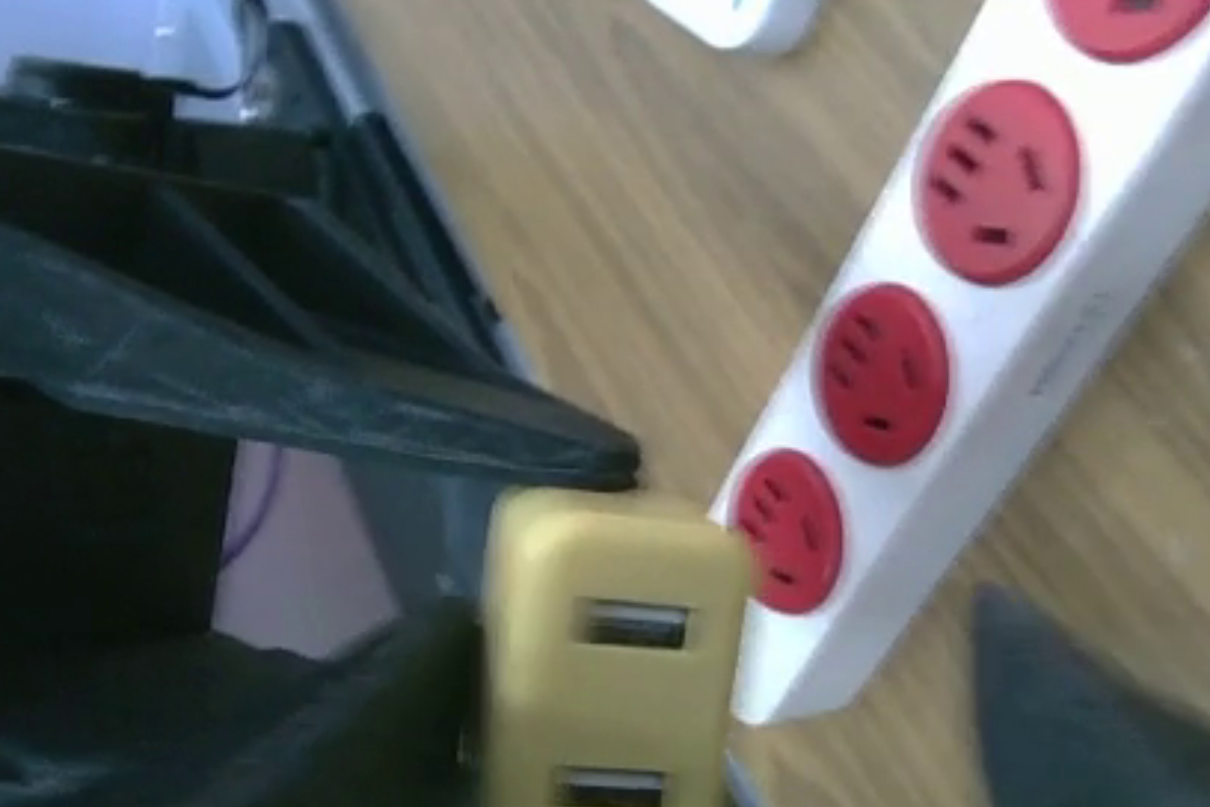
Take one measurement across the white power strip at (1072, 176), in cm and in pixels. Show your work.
True size ≈ 5.3 cm
Edge pixels: (943, 83), (1176, 252)
Apparent size = √((1176 - 943)² + (252 - 83)²) = 288 px
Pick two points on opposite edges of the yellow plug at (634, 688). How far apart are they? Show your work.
True size ≈ 2.6 cm
Edge pixels: (487, 683), (730, 692)
Apparent size = √((730 - 487)² + (692 - 683)²) = 243 px
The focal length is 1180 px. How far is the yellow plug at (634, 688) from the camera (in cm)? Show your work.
Depth = focal length × true size / apparent size = 1180 × 2.6 / 243 = 12.6 cm
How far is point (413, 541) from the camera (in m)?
0.471
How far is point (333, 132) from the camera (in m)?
0.497
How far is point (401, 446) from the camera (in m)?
0.138
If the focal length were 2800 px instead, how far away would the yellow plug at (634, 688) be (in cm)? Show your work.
Depth = focal length × true size / apparent size = 2800 × 2.6 / 243 = 30.0 cm
